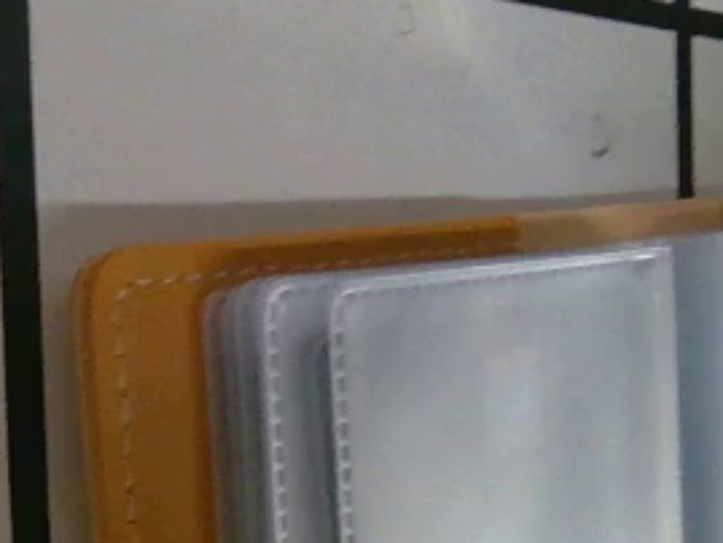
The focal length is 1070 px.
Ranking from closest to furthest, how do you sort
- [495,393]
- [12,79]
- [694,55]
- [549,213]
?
1. [12,79]
2. [495,393]
3. [549,213]
4. [694,55]

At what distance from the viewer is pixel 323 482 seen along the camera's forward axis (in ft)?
0.33

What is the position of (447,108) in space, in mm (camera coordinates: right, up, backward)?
(9, 19, -130)

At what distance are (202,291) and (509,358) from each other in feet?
0.12

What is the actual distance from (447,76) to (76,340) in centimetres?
5.7

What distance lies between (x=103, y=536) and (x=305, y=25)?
0.190 ft

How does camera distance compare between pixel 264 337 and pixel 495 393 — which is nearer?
pixel 264 337

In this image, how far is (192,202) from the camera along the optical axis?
0.349ft

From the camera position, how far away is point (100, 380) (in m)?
0.09

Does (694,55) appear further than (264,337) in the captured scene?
Yes

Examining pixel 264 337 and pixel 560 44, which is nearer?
pixel 264 337

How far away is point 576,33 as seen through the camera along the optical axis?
0.14 m

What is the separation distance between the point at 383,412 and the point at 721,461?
0.205 feet

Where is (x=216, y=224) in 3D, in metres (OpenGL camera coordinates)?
(-0.015, 0.005, -0.108)

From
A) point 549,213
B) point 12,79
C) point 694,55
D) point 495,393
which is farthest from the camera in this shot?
point 694,55

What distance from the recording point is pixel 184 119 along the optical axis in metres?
0.11

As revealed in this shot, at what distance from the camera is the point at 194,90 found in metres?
0.11

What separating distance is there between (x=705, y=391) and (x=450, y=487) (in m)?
0.05

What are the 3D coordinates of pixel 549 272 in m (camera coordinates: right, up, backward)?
(0.020, 0.000, -0.123)

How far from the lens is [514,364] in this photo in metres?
0.12

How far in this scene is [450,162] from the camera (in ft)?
0.43

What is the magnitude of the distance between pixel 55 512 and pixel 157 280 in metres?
0.02

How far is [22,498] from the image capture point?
0.09 m
